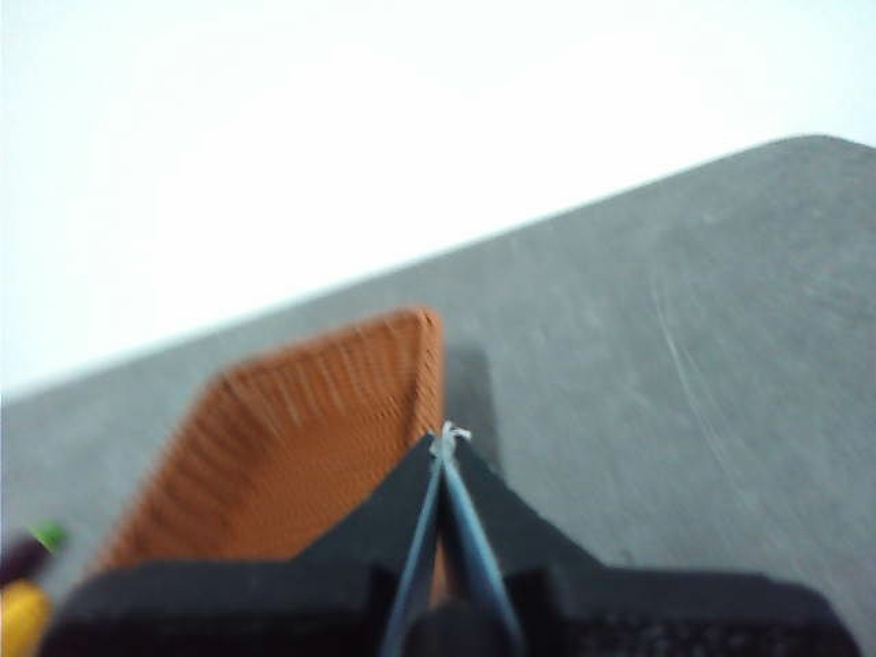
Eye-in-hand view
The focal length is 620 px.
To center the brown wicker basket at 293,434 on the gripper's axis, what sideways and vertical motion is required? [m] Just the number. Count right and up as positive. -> [-0.119, -0.179]
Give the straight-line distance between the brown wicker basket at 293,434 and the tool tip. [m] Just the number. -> 0.369
